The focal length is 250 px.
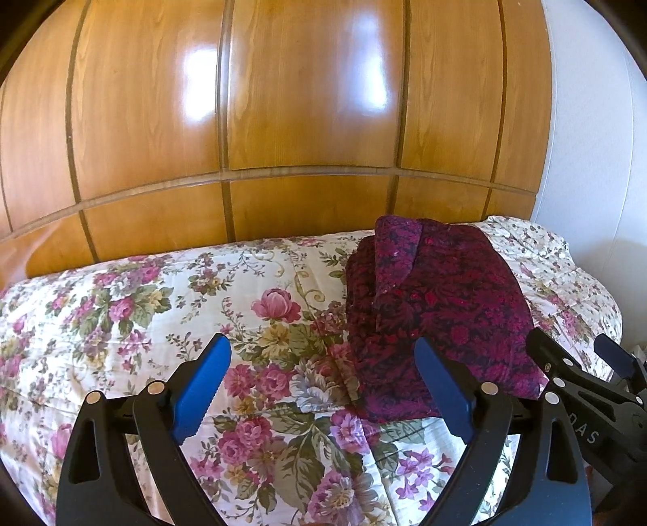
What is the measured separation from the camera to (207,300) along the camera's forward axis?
1.126ft

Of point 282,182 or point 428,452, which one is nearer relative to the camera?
point 428,452

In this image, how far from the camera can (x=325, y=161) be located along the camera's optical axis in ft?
1.674

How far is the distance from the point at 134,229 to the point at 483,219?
3.458 feet

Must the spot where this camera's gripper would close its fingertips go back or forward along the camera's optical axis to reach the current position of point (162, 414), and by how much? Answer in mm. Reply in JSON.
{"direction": "back", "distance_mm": 80}

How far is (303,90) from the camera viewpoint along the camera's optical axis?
0.407 m

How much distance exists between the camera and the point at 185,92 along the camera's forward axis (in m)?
0.339

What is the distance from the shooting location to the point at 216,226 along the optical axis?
20.62 inches

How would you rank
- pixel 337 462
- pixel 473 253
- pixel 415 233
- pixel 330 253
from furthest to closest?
pixel 330 253, pixel 415 233, pixel 473 253, pixel 337 462

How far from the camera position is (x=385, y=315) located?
178 mm

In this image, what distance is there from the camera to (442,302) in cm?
18.5

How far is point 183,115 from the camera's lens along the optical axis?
36.6cm

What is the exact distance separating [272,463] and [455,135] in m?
0.768

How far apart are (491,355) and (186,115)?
58.9 centimetres

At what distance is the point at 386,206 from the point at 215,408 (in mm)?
578

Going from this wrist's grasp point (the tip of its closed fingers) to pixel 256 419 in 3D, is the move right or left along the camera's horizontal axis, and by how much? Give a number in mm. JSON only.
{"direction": "left", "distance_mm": 64}

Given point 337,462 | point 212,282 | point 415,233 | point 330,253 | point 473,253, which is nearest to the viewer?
point 337,462

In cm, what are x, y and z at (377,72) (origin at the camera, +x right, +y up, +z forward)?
(11.9, 43.7, 40.7)

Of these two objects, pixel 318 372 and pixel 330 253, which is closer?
pixel 318 372

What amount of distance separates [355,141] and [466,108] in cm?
36.0

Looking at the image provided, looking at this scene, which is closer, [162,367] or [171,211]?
[162,367]

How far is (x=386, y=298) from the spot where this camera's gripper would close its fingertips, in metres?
0.079

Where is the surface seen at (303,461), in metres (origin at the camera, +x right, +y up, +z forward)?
(-0.017, -0.166, 0.172)

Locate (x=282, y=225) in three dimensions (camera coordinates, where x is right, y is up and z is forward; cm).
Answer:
(-9.2, 10.8, 57.0)

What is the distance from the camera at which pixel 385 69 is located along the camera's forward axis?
40.5 centimetres

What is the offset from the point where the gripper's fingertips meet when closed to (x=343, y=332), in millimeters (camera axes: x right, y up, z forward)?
(26, -42, 181)

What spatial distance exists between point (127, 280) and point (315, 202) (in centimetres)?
43.8
